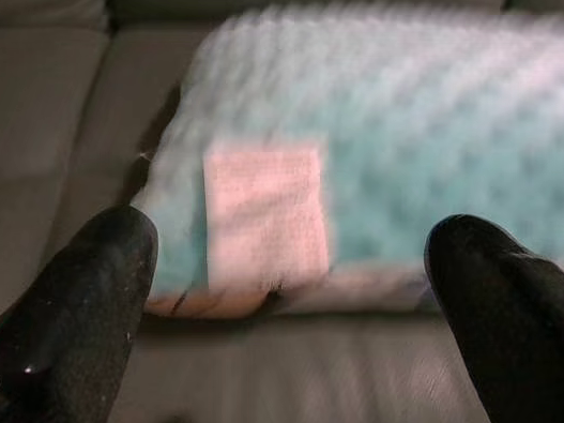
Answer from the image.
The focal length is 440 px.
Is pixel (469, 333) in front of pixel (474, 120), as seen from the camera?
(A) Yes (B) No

A

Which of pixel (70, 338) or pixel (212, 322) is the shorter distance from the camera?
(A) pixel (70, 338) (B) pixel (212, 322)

A

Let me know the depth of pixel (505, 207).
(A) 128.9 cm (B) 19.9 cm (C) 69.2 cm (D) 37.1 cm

B

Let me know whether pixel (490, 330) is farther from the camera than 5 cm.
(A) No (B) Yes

B

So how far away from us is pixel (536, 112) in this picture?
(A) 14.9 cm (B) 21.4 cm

B

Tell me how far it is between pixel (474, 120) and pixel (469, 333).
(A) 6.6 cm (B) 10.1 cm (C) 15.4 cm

C

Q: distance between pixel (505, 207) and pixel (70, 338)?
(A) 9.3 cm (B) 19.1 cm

B

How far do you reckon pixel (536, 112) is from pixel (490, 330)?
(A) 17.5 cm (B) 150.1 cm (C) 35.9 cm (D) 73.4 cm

A

